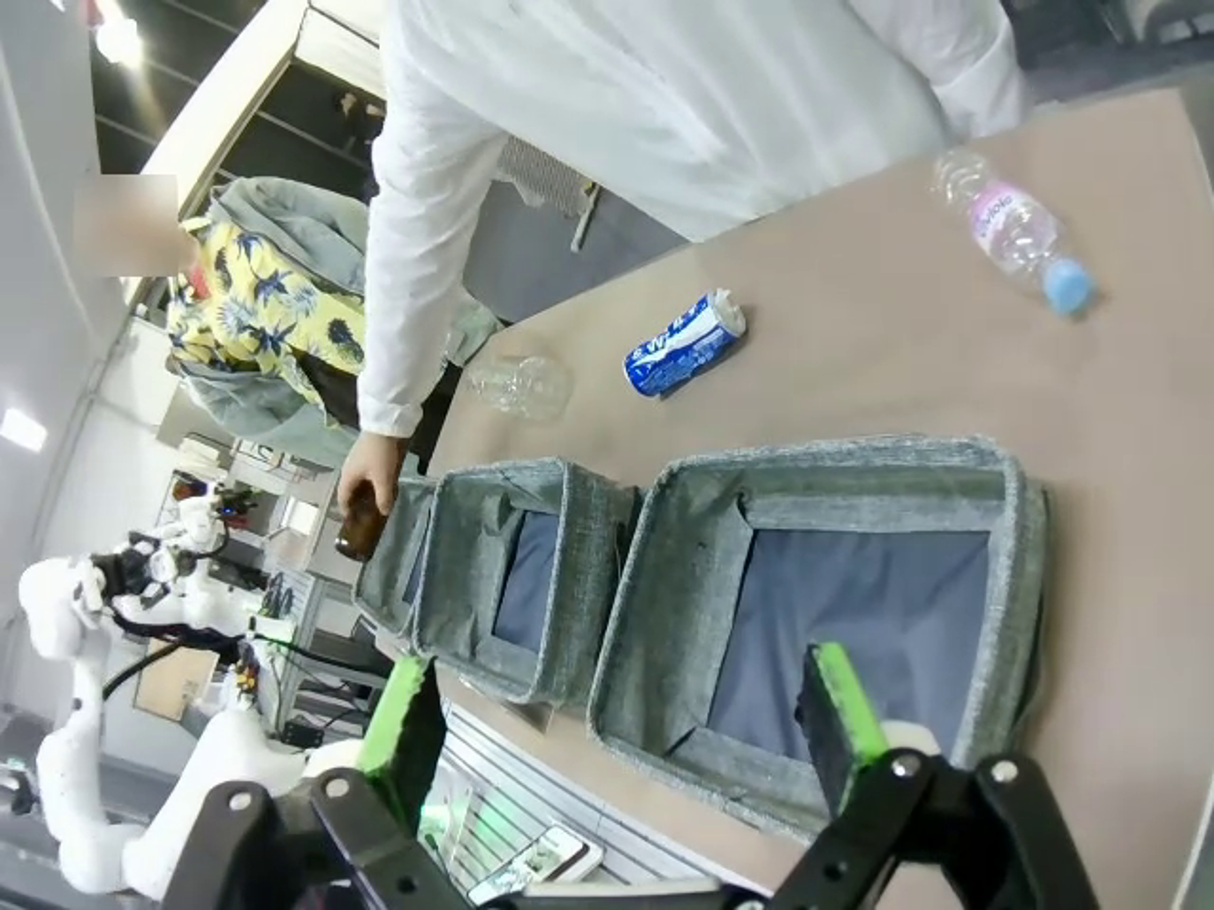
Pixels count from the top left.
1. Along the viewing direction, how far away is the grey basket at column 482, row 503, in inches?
Estimated at 32.6in.
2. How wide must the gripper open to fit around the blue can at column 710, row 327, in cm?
5.3cm, roughly.
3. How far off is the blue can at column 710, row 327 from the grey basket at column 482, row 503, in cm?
Just about 37.0cm.
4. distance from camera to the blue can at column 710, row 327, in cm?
61.3cm from the camera.
